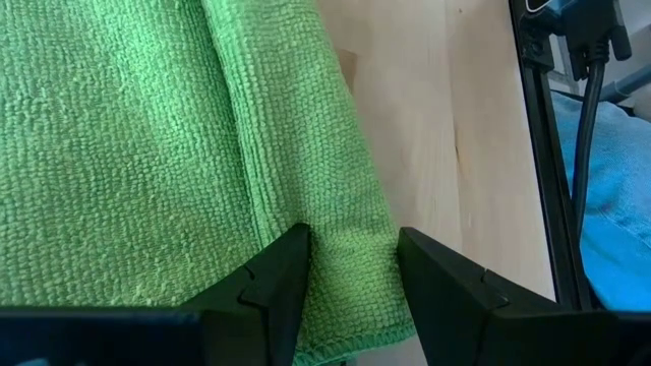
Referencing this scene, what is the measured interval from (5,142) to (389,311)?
0.123 m

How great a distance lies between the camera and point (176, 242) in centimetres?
10.5

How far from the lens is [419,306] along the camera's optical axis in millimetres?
87

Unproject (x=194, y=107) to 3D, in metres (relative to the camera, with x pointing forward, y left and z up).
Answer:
(0.113, 0.046, 0.027)

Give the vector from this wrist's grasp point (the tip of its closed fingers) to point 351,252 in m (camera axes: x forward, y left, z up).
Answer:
(-0.006, 0.003, -0.002)

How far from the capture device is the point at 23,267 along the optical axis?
8.9 centimetres

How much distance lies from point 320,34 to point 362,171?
0.169ft

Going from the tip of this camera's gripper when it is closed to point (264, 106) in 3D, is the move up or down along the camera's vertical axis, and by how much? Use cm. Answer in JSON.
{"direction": "up", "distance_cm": 4.5}

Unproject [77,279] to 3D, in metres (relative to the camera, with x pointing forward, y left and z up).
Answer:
(0.093, 0.072, -0.027)

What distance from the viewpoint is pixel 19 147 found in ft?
0.313

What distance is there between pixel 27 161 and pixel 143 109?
3.5 centimetres

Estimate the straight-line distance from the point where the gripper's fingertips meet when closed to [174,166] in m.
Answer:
0.067

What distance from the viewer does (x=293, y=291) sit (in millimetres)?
80

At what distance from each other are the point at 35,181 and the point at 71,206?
12 mm

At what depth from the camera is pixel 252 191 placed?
0.108 meters

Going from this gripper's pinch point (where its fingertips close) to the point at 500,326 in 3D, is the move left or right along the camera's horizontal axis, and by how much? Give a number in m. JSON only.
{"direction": "right", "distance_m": 0.019}

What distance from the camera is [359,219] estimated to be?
4.24 inches

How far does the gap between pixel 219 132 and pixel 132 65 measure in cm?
3.8

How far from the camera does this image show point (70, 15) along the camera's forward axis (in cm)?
11.0

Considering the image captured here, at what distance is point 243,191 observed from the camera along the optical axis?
0.113 metres

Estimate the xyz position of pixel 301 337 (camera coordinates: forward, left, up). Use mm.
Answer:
(97, 8, -45)
